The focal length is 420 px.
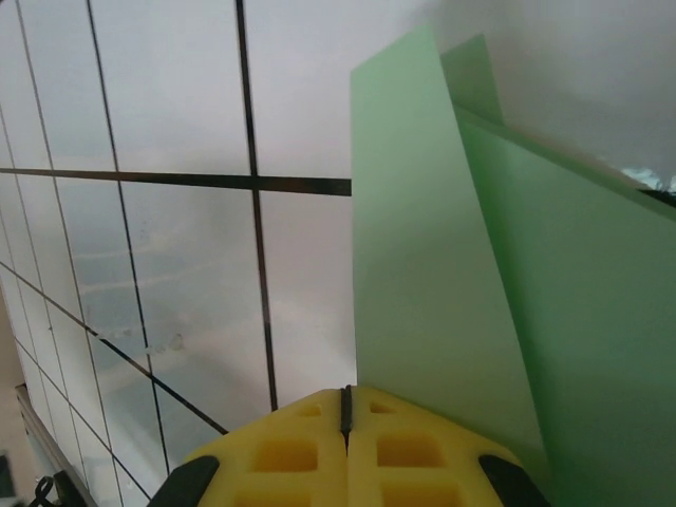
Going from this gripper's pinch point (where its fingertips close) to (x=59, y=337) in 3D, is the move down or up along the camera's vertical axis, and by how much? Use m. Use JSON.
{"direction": "down", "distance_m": 0.030}

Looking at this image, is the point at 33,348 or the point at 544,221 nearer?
the point at 544,221

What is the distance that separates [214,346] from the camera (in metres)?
0.16

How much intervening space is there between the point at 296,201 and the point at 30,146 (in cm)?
25.8

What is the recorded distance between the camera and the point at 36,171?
0.903ft

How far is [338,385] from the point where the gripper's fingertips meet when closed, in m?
0.02

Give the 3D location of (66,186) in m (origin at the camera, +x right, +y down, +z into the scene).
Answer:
(-0.156, -0.041, 0.238)

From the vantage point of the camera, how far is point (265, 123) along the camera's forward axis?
11.0cm

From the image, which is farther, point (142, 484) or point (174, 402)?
point (142, 484)

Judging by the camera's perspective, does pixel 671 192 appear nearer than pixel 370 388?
Yes

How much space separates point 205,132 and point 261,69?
0.03 m

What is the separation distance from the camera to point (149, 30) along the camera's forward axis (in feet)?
0.46

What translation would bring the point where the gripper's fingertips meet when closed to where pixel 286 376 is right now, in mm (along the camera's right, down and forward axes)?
(-18, 2, 36)

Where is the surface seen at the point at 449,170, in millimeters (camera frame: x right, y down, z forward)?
(18, -14, 67)

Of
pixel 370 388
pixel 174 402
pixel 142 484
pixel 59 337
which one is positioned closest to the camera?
pixel 370 388

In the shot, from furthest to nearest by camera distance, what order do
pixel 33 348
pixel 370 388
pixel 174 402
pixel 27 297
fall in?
pixel 33 348
pixel 27 297
pixel 174 402
pixel 370 388

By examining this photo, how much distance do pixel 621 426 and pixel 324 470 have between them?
0.05m

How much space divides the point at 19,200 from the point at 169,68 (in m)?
0.28

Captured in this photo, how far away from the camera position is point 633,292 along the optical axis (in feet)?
0.20

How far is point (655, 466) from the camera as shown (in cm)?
6.4

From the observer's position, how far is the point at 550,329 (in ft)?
0.23

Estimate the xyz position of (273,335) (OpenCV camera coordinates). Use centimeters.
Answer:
(-2.0, 2.4, 12.9)

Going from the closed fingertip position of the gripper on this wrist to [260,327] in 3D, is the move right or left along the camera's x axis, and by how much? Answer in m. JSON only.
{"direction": "left", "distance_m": 0.027}

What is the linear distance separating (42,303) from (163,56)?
1.012 feet

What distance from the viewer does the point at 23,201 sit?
0.32m

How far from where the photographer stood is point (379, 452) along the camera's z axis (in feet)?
0.23

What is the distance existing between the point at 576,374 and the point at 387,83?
59mm
